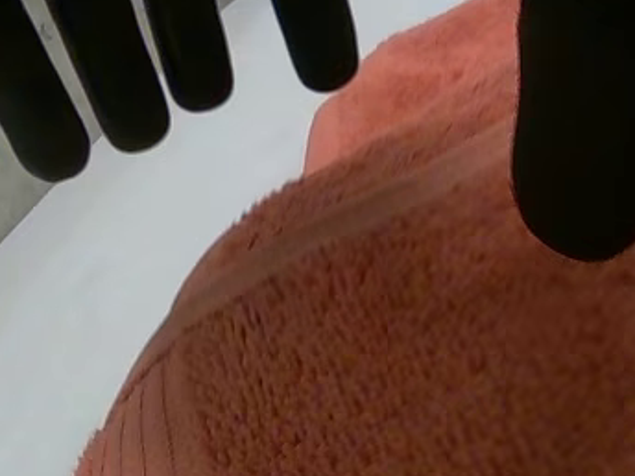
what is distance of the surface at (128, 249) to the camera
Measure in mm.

about 356 mm

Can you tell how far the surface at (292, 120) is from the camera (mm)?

about 358 mm

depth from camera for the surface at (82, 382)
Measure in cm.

about 26.9 cm

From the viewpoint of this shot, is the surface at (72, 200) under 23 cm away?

no

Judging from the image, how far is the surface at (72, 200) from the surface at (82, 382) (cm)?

about 29.1 cm

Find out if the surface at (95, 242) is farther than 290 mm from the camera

yes

